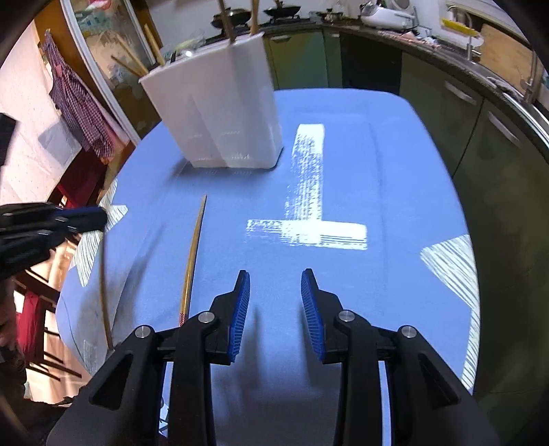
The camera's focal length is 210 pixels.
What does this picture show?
It shows a robot's view of a blue table in a kitchen, with a wooden stick on it and a white container of sticks at the far end.
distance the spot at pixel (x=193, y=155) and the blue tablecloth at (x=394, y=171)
10 inches
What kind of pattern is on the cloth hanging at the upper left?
A checked pattern
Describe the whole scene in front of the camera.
A table with a blue top stands in a kitchen, with white tape marks on it and a thin wooden stick lying on the left side. A white container holding more sticks sits at the far end, and dark green cabinets with a cluttered counter run behind and to the right. Black gripper fingers reach in from the bottom, and another dark gripper at the left edge is by a second stick.
